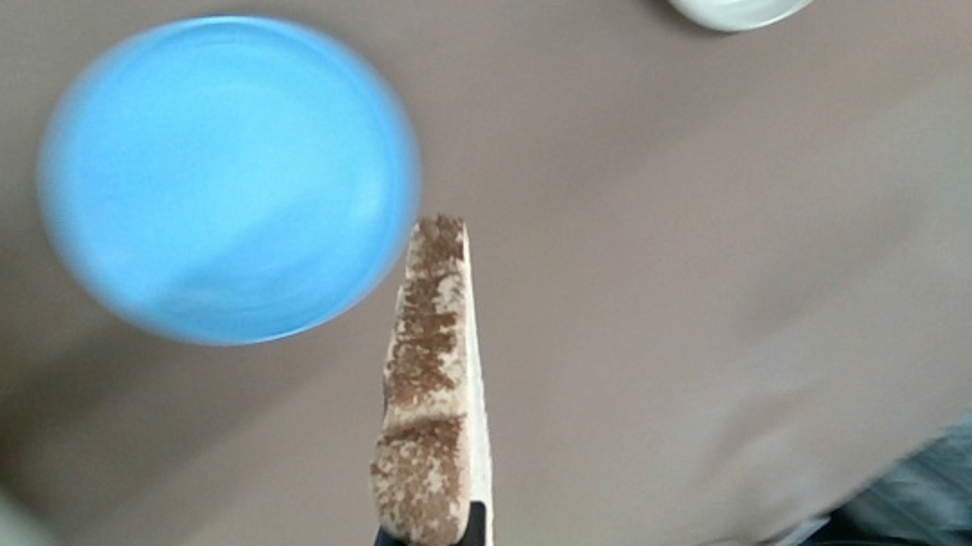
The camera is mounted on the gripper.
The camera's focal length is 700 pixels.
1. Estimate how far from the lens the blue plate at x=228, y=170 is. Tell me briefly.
Depth: 419 millimetres.
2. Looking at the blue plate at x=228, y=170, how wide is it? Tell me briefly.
Just about 217 millimetres.
